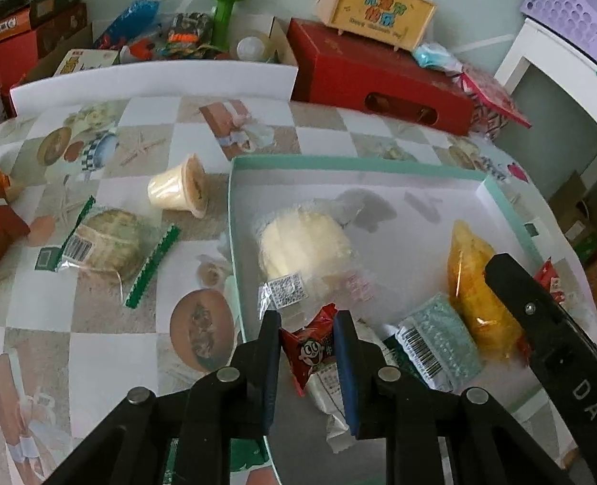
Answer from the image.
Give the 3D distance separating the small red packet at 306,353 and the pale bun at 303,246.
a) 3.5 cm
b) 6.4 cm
b) 6.4 cm
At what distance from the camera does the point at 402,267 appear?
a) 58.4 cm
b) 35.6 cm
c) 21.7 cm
c) 21.7 cm
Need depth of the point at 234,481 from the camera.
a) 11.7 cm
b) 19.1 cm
a) 11.7 cm
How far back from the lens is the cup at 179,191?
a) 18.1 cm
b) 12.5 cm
a) 18.1 cm
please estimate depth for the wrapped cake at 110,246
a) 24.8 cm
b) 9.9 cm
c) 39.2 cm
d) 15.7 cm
d) 15.7 cm
